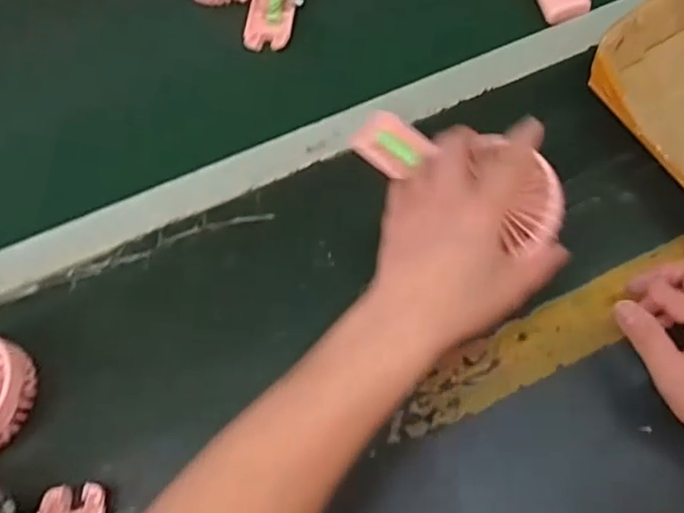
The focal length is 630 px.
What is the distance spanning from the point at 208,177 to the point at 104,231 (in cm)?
9.5

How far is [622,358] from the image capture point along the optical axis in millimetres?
441

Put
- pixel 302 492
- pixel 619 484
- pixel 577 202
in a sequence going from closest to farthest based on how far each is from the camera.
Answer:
1. pixel 302 492
2. pixel 619 484
3. pixel 577 202

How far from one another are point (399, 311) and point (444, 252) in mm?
44

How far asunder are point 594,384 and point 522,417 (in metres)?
0.057

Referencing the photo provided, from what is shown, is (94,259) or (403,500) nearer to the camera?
(403,500)

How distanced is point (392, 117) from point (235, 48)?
190mm

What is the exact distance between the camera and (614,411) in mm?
436

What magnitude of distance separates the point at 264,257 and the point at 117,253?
0.414 feet

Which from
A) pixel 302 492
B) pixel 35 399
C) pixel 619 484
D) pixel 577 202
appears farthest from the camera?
pixel 35 399

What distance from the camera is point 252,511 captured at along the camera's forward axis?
0.337 meters

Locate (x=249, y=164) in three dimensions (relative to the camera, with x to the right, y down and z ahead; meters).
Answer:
(-0.076, -0.085, 0.586)

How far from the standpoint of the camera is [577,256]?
490 mm

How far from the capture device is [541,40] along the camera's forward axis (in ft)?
1.808

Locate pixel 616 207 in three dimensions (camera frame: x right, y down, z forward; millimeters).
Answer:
(227, -39, 488)

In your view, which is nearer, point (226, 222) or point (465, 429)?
point (465, 429)

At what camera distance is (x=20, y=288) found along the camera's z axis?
59.7 centimetres

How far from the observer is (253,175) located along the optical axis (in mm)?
583

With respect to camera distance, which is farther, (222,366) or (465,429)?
(222,366)

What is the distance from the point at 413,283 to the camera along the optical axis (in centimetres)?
37.8

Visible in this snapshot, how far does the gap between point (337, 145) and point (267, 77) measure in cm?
12.4

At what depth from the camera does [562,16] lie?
0.550 meters

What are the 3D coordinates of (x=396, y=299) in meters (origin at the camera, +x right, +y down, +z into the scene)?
(0.035, 0.024, 0.377)
